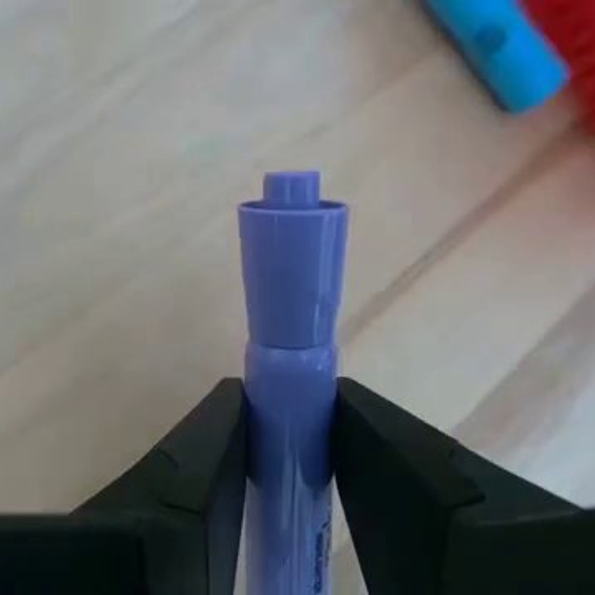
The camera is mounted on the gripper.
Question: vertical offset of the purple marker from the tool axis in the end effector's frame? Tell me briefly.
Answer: Nudge it 17 mm up.

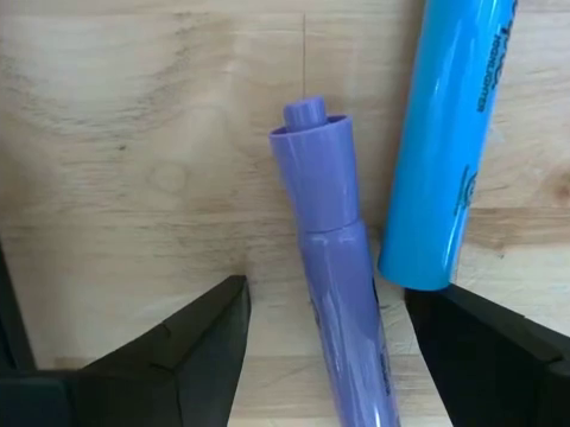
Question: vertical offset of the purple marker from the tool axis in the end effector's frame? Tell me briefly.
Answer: Nudge it 20 mm up.

